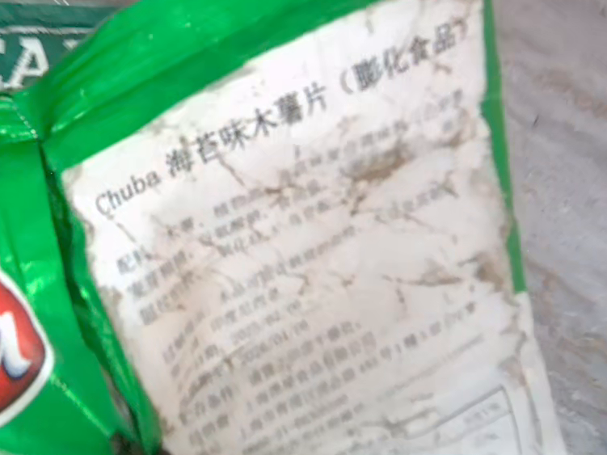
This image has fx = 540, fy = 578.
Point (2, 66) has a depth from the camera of 0.301 m.
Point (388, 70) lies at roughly 0.099 m from the camera.
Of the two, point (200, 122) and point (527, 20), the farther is point (527, 20).
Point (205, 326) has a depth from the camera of 0.107 m.
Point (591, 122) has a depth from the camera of 0.403 m.
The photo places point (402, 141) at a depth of 0.106 m.
